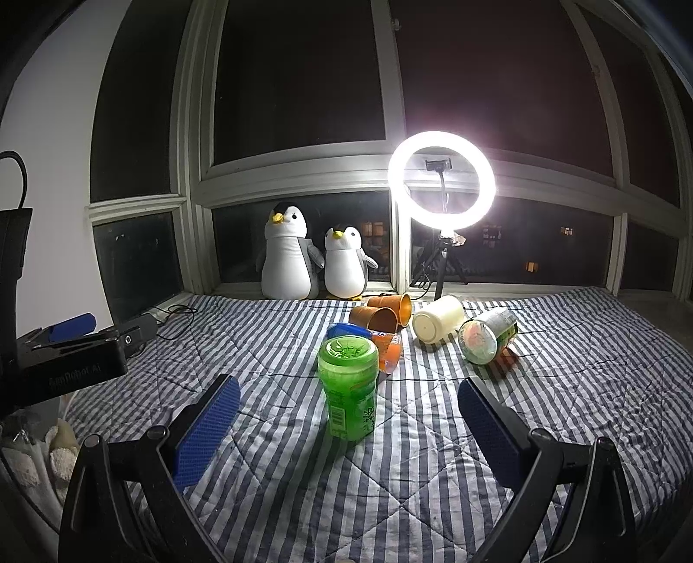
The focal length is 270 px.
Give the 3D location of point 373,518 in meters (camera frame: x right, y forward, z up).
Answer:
(0.025, 0.199, -0.216)

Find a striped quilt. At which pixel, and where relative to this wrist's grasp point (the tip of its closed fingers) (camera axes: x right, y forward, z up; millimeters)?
(433,455), offset (101, 140, -149)

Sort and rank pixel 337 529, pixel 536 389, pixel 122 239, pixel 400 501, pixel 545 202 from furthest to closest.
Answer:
pixel 545 202, pixel 122 239, pixel 536 389, pixel 400 501, pixel 337 529

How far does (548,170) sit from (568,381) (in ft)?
2.159

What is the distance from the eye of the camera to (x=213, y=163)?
2.581 feet

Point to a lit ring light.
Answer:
[441,181]

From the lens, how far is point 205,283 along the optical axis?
0.942 metres

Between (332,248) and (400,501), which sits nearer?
(400,501)

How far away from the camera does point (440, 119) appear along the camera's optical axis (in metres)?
0.641

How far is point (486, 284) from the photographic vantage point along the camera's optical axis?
80.9 cm

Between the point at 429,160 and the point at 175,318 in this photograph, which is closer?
the point at 429,160

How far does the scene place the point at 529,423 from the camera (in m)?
0.282

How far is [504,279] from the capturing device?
0.809 meters

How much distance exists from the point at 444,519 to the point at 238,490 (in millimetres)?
222

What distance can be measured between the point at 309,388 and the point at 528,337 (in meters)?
0.474

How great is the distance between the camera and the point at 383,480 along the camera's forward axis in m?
0.243

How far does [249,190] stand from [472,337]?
0.775 metres

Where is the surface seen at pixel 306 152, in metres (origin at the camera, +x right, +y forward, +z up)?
(-0.128, 0.718, 0.448)

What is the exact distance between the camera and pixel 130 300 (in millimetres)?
642
